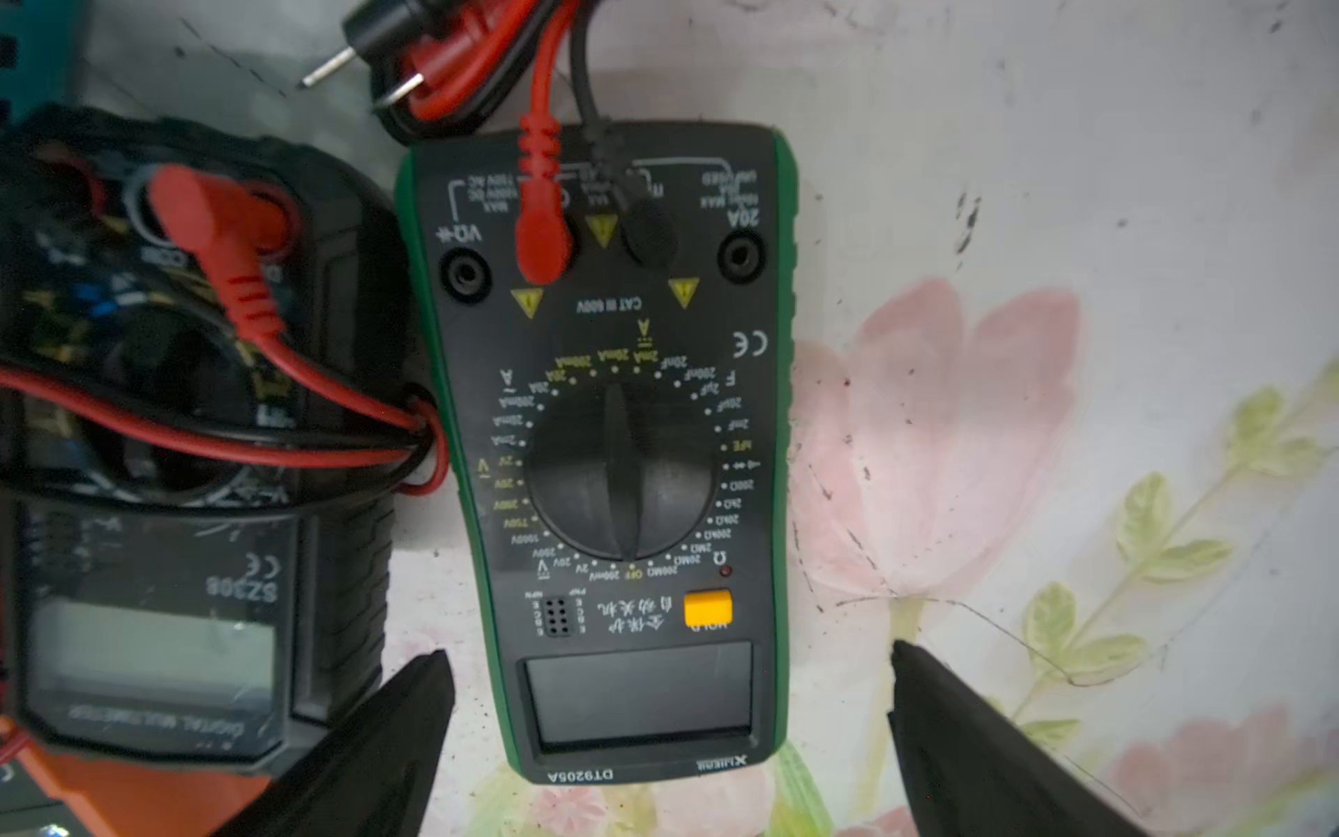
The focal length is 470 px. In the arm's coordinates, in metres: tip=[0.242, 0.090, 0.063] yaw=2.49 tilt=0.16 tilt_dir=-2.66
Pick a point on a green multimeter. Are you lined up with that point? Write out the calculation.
Green multimeter: at (616, 464)
Going straight down, the gripper lands at: (658, 577)
Error right in the picture ≈ -0.010 m
Error up in the picture ≈ 0.034 m
Picture right, in the arm's axes = (cos(yaw), sin(yaw)) = (cos(2.49), sin(2.49)) = (-0.795, 0.606)
Picture up, in the arm's axes = (-sin(yaw), cos(yaw)) = (-0.606, -0.795)
Move = error right × picture right + error up × picture up = -0.010 × (-0.795, 0.606) + 0.034 × (-0.606, -0.795) = (-0.013, -0.033) m
New position = tip + move = (0.242, 0.090) + (-0.013, -0.033) = (0.229, 0.057) m
Length of the move = √((-0.013)² + (-0.033)²) = 0.035 m
Lined up (within 0.02 m)? 0.035 ≥ 0.02, so no
